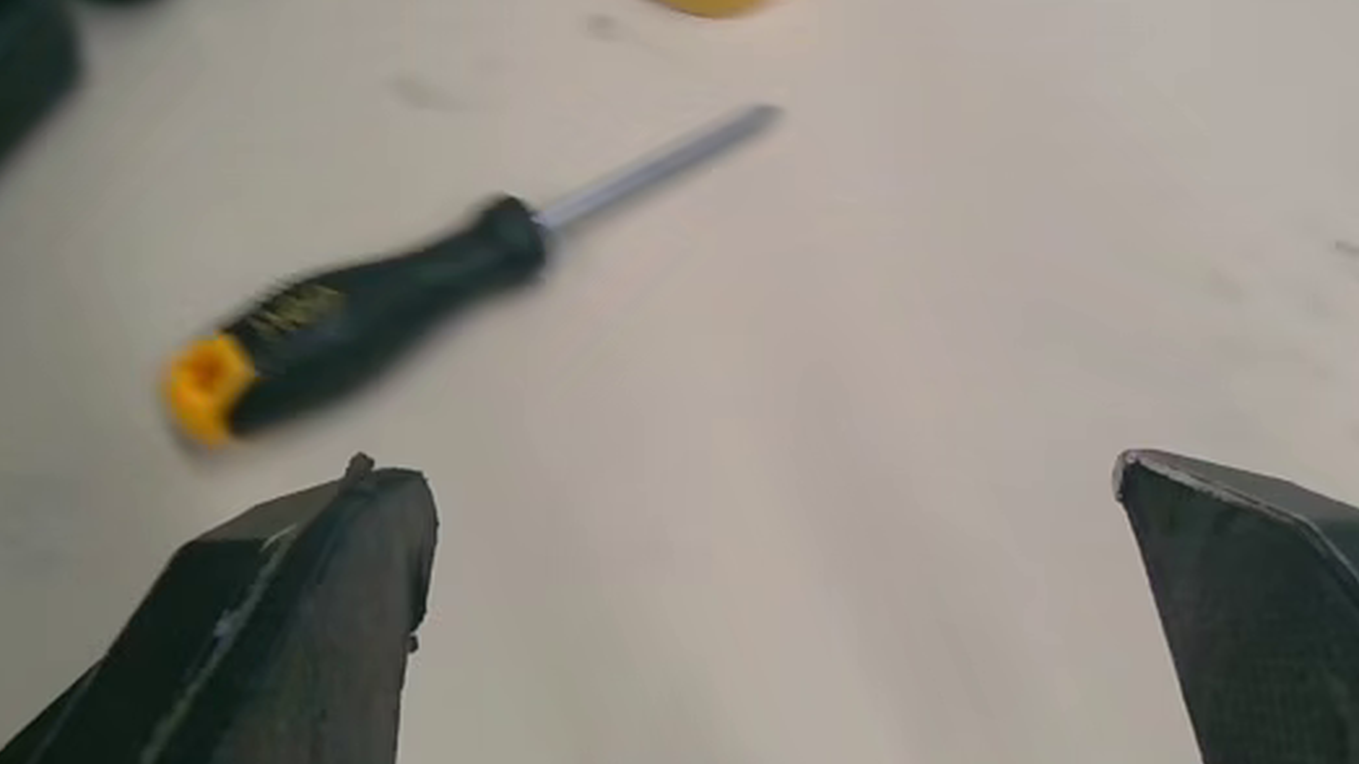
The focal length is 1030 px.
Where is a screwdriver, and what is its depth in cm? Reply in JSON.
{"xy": [328, 331], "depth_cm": 19.8}
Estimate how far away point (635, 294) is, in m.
0.235
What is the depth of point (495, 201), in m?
0.221
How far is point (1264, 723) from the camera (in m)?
0.076
